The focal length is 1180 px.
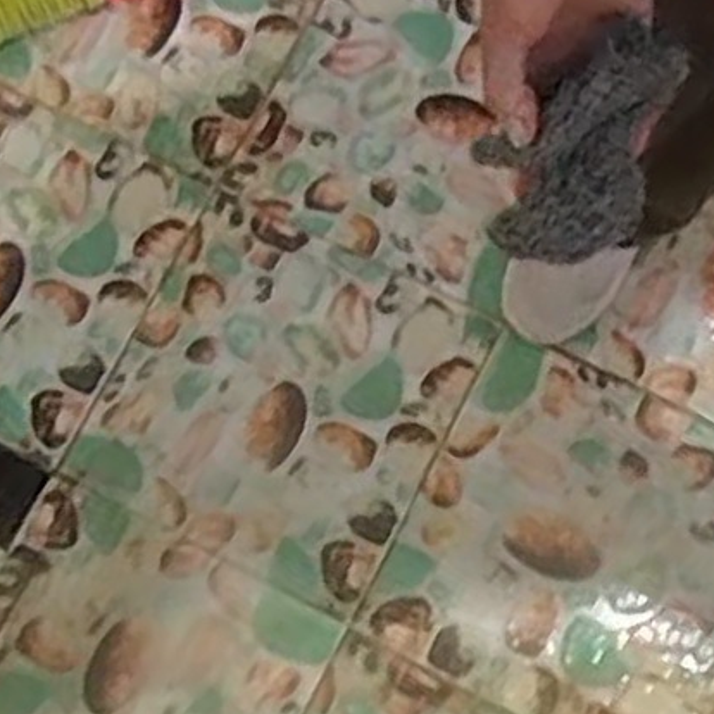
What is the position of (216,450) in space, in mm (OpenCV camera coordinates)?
(-124, 84, 1041)

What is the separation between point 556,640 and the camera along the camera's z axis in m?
0.973

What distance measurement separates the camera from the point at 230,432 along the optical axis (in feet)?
3.425

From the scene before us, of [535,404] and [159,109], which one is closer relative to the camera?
[535,404]

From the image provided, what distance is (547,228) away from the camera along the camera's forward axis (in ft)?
1.854

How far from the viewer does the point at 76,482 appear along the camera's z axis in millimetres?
1035

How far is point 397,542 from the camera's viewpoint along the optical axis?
100.9 cm

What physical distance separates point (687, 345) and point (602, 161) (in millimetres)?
516

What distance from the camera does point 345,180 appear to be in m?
1.099

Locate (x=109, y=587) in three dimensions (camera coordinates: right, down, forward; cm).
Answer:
(-21.4, 20.0, 101.4)

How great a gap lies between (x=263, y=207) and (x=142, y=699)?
45.3cm

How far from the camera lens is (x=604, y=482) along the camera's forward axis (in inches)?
39.66

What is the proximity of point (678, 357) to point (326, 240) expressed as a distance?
1.089 ft

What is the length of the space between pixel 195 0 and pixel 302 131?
6.94 inches

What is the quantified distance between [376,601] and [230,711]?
15.5 centimetres

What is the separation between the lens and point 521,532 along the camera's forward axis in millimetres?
998

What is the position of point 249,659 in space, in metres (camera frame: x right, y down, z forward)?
(-0.092, 0.259, 0.996)

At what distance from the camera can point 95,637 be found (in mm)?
1000

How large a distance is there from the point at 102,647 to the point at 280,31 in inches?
23.44
